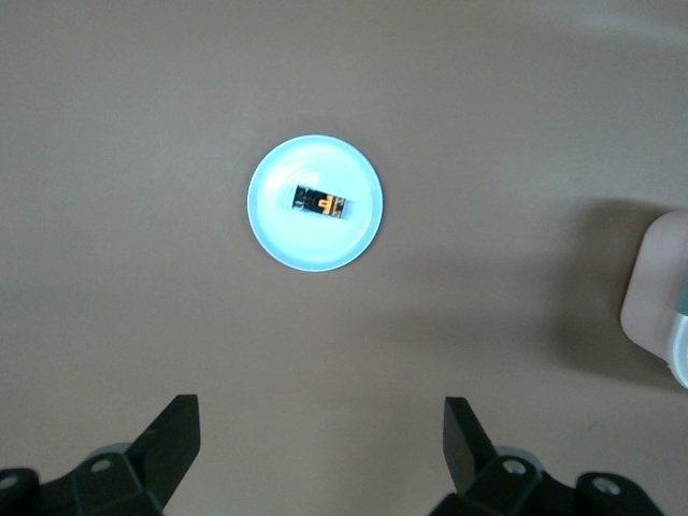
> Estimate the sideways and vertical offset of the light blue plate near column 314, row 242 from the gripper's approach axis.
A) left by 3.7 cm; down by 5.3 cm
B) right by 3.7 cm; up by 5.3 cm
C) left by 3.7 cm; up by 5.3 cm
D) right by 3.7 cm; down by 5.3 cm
C
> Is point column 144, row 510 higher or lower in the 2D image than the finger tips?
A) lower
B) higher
A
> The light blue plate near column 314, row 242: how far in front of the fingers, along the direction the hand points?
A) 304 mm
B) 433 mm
B
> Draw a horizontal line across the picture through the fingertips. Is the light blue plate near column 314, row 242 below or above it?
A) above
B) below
A
